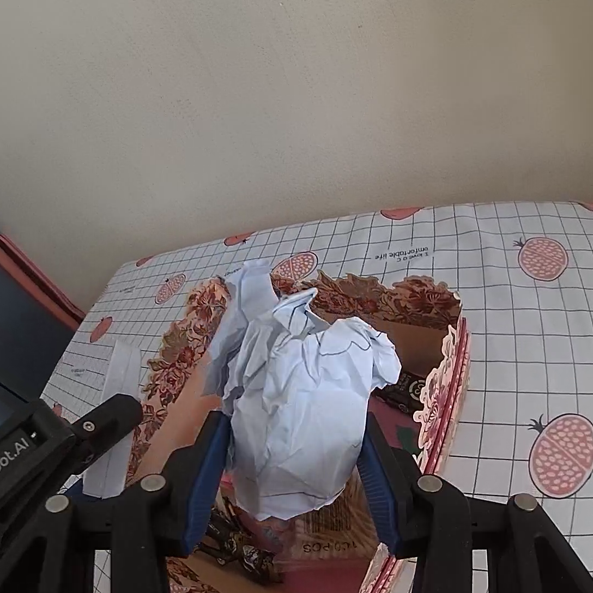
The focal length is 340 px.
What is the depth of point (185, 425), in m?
0.302
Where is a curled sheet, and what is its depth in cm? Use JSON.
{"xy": [303, 375], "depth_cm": 9.6}
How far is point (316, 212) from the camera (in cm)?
55.9
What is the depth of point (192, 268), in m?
0.586
